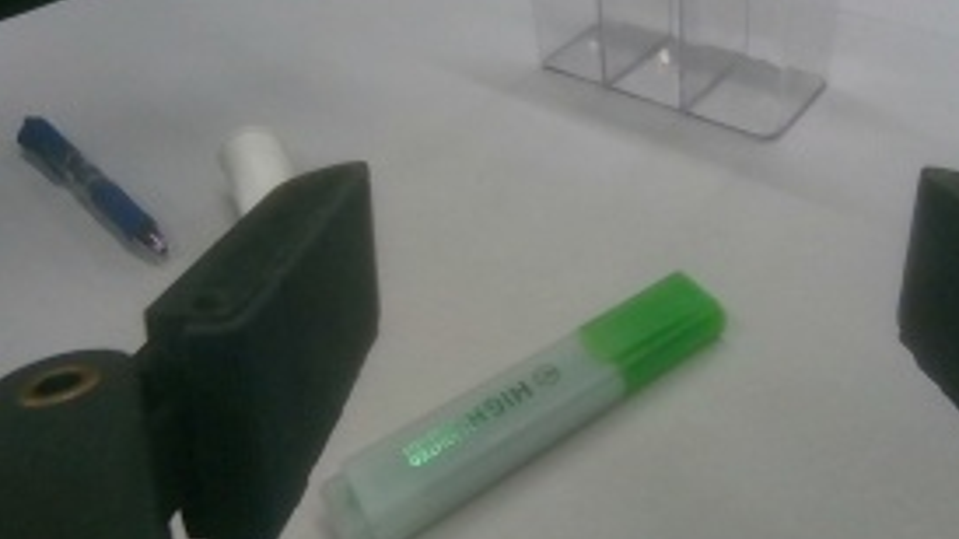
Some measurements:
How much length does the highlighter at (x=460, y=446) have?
Estimated 11.9 centimetres.

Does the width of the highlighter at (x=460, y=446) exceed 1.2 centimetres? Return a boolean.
true

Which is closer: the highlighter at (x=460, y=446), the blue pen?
The highlighter.

